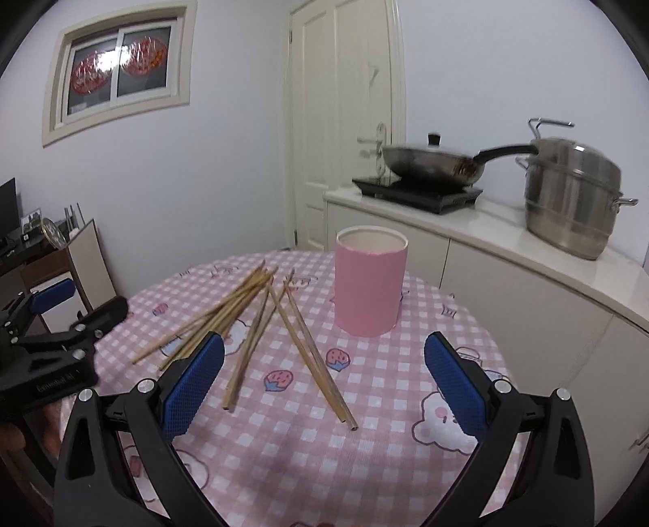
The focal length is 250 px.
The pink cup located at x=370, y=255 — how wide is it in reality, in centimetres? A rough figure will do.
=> 7 centimetres.
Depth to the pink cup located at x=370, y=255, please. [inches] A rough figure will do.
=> 9 inches.
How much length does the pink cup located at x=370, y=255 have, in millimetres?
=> 134 millimetres.
